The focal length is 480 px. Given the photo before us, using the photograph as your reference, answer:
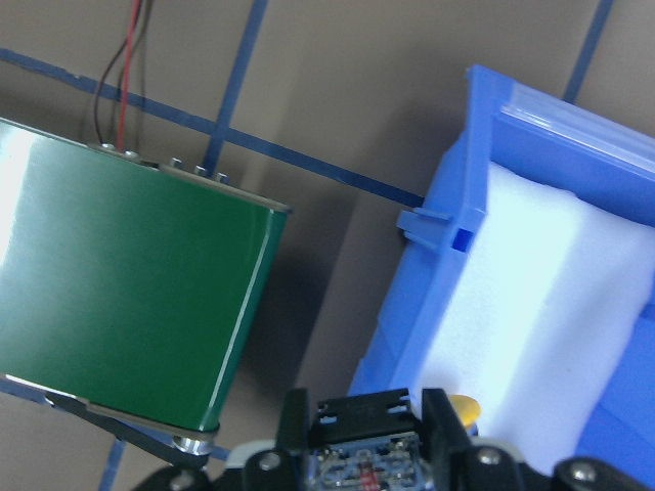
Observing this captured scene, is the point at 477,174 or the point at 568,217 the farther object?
the point at 568,217

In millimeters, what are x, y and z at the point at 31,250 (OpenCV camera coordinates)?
(-178, 3, 284)

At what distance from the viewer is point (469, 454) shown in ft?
0.374

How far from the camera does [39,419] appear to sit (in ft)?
1.217

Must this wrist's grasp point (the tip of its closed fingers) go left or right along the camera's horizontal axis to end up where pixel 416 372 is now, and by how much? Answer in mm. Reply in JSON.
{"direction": "right", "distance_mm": 30}

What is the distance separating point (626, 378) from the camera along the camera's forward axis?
0.340 metres

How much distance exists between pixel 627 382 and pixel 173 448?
12.46 inches

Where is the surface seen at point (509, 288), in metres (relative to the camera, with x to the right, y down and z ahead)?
(0.129, 0.031, 0.341)

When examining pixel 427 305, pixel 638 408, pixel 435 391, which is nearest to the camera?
pixel 435 391

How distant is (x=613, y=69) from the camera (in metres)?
0.354

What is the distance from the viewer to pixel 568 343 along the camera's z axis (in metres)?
0.349

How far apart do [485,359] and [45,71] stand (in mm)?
380

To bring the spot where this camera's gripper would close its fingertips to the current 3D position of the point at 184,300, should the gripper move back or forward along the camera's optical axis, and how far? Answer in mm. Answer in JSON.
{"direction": "forward", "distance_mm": 131}

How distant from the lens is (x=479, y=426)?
0.355 metres

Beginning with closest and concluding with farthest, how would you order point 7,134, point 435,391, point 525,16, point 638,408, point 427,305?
point 435,391
point 427,305
point 7,134
point 638,408
point 525,16

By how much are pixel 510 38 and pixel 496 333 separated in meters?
0.217

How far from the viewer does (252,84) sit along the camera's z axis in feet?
1.134

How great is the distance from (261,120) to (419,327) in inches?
7.91

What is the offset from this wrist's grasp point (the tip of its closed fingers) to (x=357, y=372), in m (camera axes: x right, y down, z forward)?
(0.010, 0.042, 0.212)

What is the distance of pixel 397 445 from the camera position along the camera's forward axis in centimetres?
14.6

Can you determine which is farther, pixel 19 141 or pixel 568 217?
pixel 568 217

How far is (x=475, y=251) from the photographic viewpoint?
0.336m

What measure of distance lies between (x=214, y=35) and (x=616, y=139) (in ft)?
0.917

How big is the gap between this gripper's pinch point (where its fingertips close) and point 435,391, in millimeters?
26

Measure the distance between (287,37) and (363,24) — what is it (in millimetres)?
56

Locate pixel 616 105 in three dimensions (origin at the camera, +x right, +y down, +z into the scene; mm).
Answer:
(216, -105, 357)
